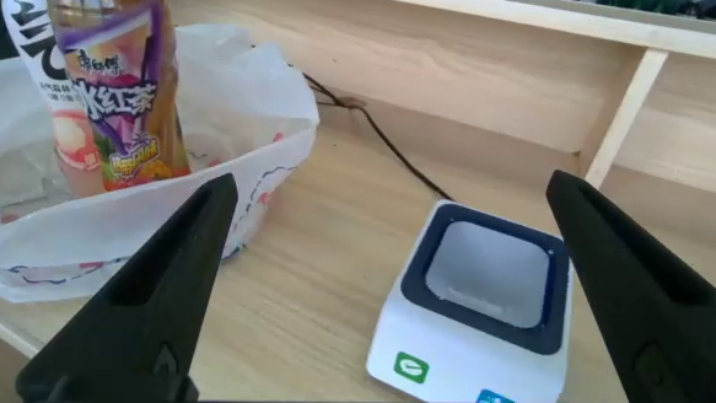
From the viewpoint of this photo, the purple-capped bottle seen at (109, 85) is 23.5 centimetres away.
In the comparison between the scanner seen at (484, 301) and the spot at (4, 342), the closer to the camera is the scanner seen at (484, 301).
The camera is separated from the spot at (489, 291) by 22.1 centimetres.
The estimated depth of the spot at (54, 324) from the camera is 24.9 centimetres.
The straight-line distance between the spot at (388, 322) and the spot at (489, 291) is 5.8 centimetres.
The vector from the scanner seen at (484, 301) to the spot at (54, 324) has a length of 25.5 centimetres.
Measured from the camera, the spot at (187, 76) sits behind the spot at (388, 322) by 12.4 centimetres.
